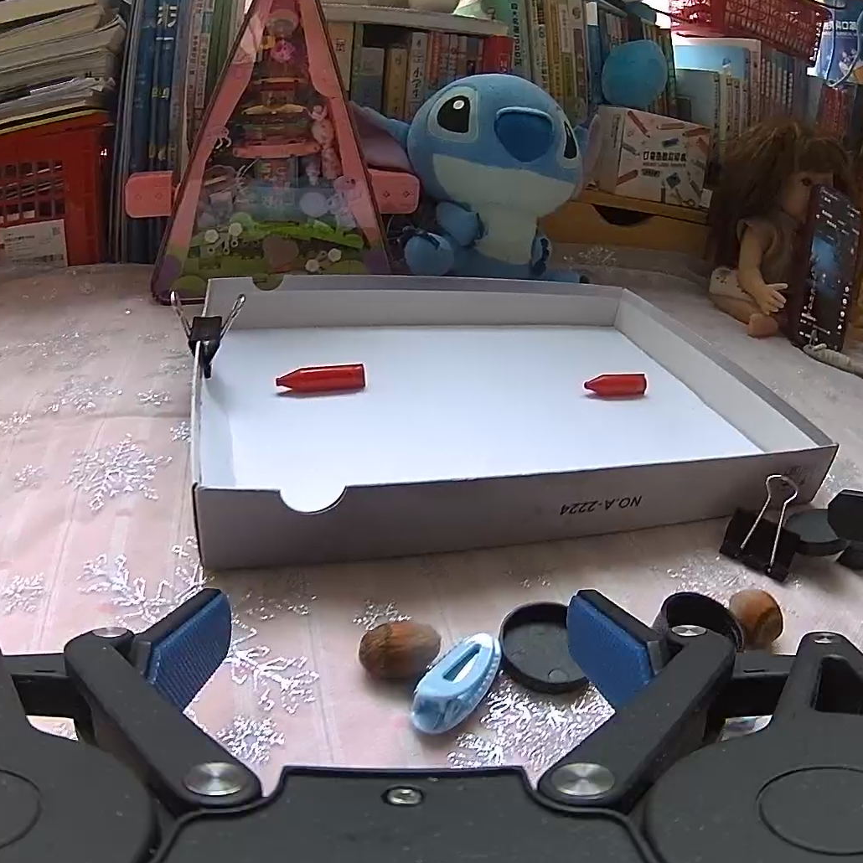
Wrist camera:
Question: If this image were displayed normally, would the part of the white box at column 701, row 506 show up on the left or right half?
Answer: Right.

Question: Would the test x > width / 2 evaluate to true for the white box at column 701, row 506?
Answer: Yes.

